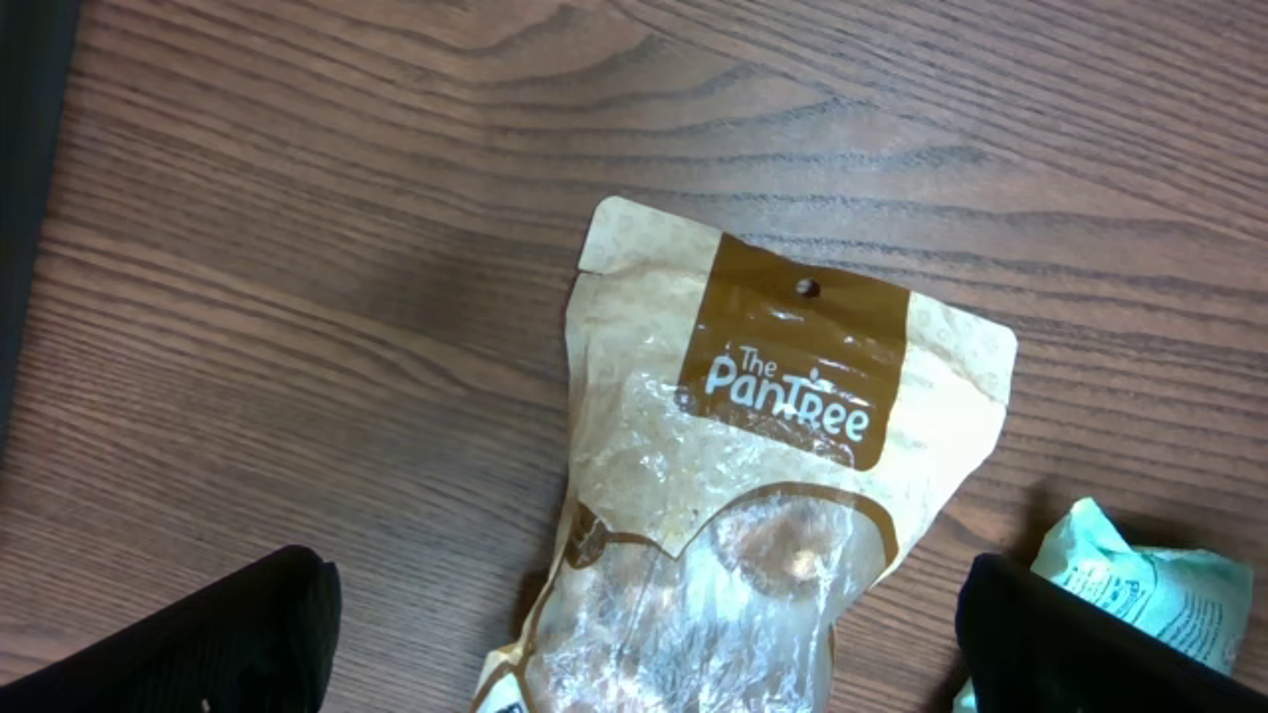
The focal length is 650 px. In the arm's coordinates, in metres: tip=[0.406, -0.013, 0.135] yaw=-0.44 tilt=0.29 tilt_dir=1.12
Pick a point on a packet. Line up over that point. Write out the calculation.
Packet: pixel (789, 389)
Spot straight below the gripper: (633, 403)
Gap right in the picture ≈ 0.049 m
Gap up in the picture ≈ 0.006 m
Picture right, in the arm's axes = (cos(yaw), sin(yaw)) = (cos(-0.44), sin(-0.44)) = (0.905, -0.426)
Picture up, in the arm's axes = (-sin(yaw), cos(yaw)) = (0.426, 0.905)
Move = gap right × picture right + gap up × picture up = 0.049 × (0.905, -0.426) + 0.006 × (0.426, 0.905) = (0.047, -0.015) m
Target = tip + move = (0.406, -0.013) + (0.047, -0.015) = (0.453, -0.028) m
Length of the move = √(0.047² + (-0.015)²) = 0.049 m
Already lined up (within 0.02 m)? 0.049 ≥ 0.02, so no
